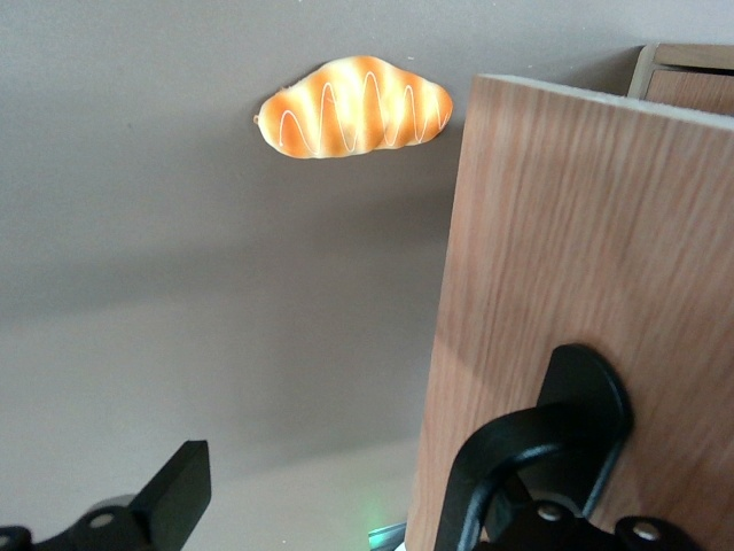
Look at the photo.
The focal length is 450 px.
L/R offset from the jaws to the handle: 7.5 centimetres right.
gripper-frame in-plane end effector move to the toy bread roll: 0.1 centimetres right; 14.2 centimetres up.
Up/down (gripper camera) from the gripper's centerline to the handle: Up.
